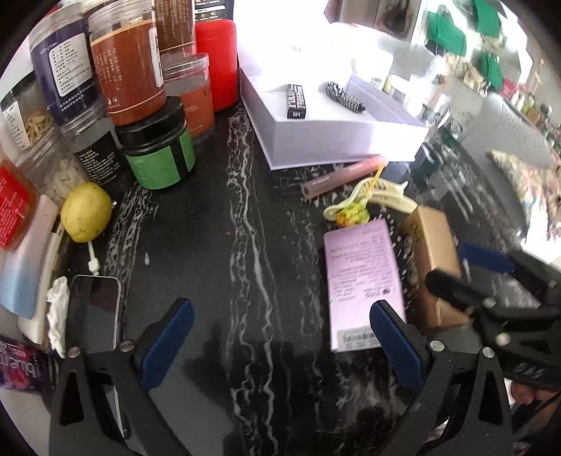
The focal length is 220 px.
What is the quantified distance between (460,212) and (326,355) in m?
0.26

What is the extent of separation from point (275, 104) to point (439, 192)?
0.916 ft

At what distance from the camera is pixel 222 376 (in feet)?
0.39

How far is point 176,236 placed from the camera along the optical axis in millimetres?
170

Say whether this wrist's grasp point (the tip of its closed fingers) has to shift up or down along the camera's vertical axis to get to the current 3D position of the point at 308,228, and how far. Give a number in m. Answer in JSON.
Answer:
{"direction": "up", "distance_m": 0.043}

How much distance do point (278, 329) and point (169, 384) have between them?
0.296 feet

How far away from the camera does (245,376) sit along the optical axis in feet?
0.39

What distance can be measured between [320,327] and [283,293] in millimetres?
37

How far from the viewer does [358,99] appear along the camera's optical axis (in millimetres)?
327

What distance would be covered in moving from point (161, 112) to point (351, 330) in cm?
22.3

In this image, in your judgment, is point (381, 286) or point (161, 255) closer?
point (381, 286)

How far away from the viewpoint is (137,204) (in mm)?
185

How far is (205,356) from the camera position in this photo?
0.408 feet

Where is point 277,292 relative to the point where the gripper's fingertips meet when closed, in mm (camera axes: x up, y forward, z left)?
(-5, 22, 1)

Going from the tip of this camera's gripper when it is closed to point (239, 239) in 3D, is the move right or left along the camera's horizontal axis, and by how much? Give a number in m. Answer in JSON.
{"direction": "left", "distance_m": 0.032}

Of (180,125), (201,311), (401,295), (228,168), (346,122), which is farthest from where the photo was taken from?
(228,168)

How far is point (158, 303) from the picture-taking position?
139mm

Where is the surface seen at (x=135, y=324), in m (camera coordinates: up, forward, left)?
(-0.066, 0.128, 0.109)

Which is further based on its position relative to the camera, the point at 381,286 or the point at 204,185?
the point at 204,185

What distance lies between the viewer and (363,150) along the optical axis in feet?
0.74

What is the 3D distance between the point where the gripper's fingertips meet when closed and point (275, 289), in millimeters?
24

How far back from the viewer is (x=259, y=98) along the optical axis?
20.2 cm

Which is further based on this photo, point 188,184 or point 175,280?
point 188,184

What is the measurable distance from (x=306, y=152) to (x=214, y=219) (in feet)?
0.38

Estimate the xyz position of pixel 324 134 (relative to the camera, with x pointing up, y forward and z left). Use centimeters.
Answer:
(10.3, 19.4, -4.5)

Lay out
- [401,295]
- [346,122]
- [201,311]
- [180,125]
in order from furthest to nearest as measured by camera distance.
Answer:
[346,122]
[180,125]
[201,311]
[401,295]

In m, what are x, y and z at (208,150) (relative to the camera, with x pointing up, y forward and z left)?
(0.104, 0.232, 0.085)
